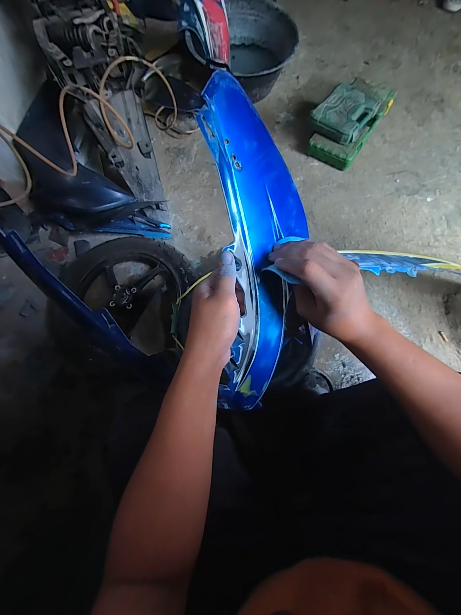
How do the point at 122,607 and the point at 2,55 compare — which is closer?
the point at 122,607

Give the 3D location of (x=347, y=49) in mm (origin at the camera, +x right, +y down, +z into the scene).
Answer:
(623, -1372, 1332)

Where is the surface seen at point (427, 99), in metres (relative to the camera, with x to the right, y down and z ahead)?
(0.925, -0.976, 1.175)

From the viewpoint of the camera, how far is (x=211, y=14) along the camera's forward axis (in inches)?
39.94

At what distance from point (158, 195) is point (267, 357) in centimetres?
82.6

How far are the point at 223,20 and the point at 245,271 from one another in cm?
135.2

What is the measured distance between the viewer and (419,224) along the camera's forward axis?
0.954 m

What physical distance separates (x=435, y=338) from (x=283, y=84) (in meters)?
1.352

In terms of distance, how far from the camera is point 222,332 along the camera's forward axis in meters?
0.262

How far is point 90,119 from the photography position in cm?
75.7

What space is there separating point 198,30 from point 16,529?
1.959 meters

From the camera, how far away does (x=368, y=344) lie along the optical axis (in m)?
0.285

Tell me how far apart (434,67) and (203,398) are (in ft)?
6.431

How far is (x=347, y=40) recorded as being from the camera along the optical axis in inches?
52.83

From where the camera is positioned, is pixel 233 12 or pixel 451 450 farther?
pixel 233 12

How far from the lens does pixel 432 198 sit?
990mm

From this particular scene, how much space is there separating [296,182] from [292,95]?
0.541m

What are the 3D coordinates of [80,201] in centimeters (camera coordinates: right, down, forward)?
(-53.2, -37.6, 88.6)

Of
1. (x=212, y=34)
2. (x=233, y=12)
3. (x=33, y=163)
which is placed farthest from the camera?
(x=233, y=12)

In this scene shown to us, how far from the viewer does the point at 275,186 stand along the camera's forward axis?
0.991 feet

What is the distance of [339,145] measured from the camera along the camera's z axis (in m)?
1.009

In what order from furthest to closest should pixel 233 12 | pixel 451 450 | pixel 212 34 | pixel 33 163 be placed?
pixel 233 12, pixel 212 34, pixel 33 163, pixel 451 450

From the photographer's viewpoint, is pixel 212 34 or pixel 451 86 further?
pixel 451 86
